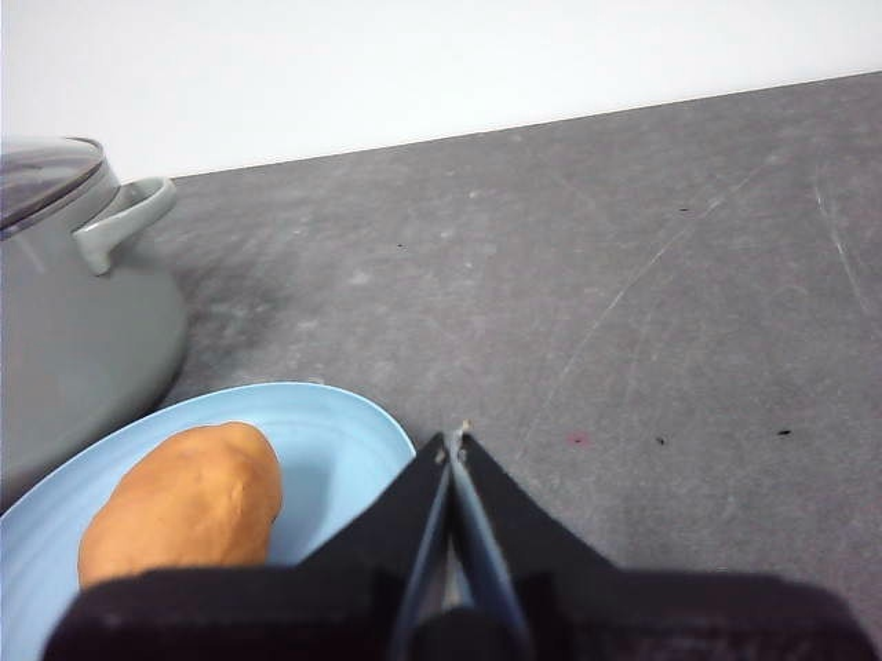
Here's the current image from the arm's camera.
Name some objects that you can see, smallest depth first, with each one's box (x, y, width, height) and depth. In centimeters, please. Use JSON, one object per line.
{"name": "orange-brown potato", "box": [79, 423, 204, 164], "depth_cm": 23.1}
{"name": "light blue plate", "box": [0, 383, 415, 278], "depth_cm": 31.1}
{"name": "gray pot with lid", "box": [0, 138, 186, 372], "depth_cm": 31.6}

